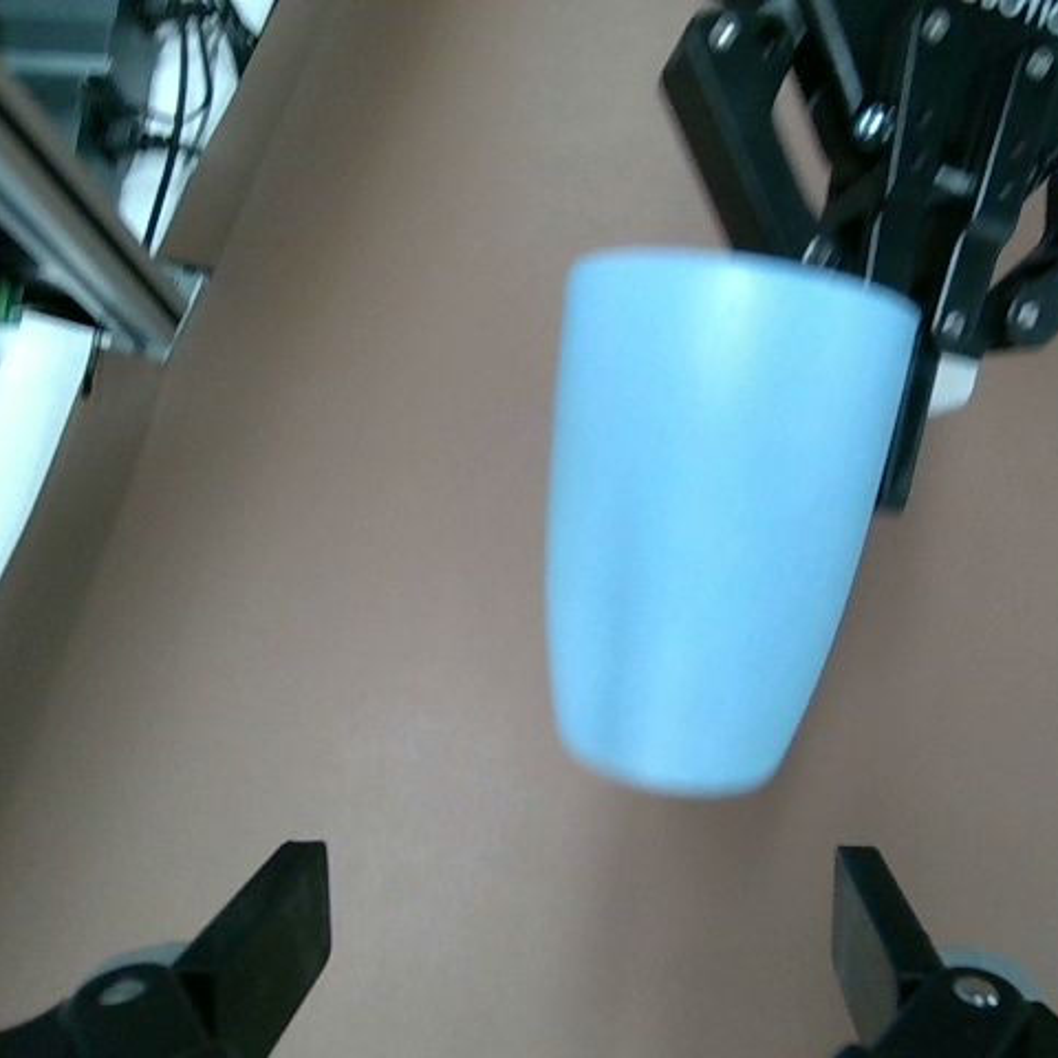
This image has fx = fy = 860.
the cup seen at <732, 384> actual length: 0.128 m
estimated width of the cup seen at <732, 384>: 0.078 m
